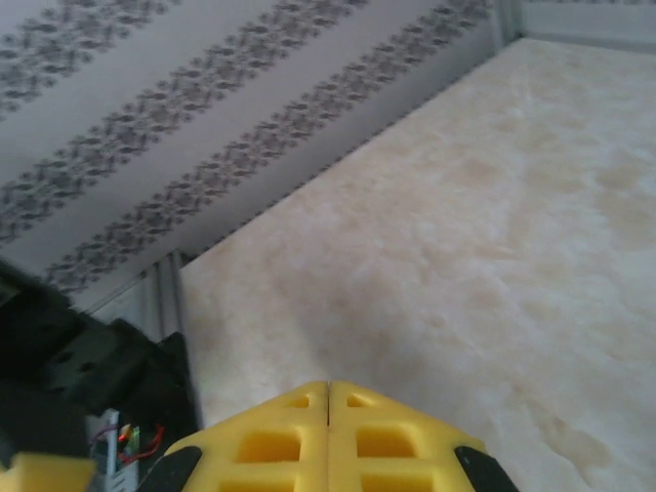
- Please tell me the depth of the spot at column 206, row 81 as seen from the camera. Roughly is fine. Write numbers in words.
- sixty-one centimetres
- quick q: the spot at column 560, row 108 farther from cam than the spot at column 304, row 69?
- no
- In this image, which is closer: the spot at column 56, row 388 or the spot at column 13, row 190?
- the spot at column 56, row 388
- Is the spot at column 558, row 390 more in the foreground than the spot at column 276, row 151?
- yes
